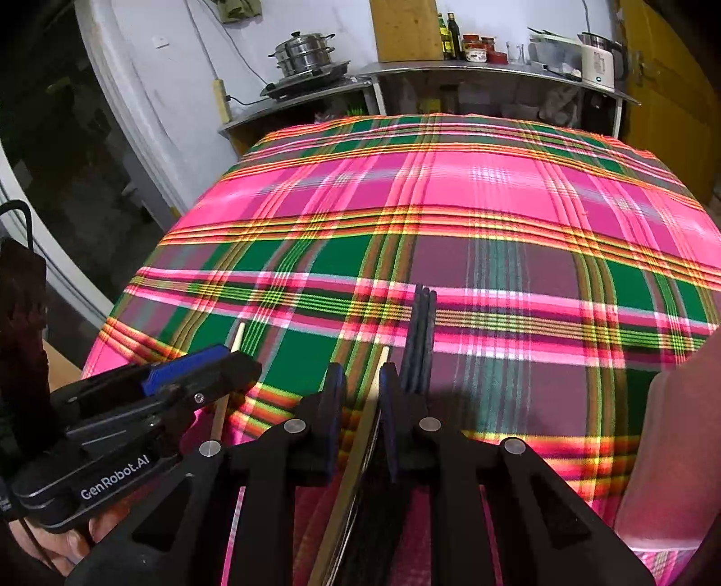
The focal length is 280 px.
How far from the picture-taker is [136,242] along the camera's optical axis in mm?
2083

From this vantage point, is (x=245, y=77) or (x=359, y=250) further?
(x=245, y=77)

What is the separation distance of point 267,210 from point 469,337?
22.1 cm

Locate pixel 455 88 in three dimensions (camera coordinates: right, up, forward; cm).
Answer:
(45.3, 99.3, 94.4)

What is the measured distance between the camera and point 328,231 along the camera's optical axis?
8.10 inches

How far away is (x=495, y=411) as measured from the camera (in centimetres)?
10.6

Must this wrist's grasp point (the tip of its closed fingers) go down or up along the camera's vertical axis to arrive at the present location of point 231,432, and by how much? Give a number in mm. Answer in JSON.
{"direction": "down", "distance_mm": 35}

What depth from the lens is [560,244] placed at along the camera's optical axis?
14.4 cm

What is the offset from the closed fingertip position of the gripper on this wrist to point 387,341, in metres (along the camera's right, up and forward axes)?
(0.014, 0.016, 0.012)

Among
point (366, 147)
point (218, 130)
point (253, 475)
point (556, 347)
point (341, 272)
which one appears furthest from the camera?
point (218, 130)

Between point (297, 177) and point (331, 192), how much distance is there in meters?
0.075

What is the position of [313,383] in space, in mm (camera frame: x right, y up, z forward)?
(-23, -41, 137)

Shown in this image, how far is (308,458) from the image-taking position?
0.069 m

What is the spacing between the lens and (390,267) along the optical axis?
0.167m

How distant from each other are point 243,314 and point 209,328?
0.031 m

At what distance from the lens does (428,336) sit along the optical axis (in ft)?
0.445

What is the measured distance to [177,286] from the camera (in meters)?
0.225

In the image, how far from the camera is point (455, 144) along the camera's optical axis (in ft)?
0.843

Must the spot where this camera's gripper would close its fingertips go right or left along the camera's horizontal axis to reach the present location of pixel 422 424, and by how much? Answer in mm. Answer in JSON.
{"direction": "right", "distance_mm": 18}

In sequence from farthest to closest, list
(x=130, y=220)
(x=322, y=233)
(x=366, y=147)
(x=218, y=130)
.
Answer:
(x=130, y=220), (x=218, y=130), (x=366, y=147), (x=322, y=233)

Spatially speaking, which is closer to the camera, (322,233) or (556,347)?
(556,347)

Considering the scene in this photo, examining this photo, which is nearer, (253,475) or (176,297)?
(253,475)

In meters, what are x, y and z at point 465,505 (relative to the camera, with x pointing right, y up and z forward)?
(0.024, -0.045, 0.046)

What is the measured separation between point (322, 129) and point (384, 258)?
1.174ft

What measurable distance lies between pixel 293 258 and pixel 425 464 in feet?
0.535

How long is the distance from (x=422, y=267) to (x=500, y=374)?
7.7 centimetres

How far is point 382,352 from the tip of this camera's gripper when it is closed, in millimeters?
19
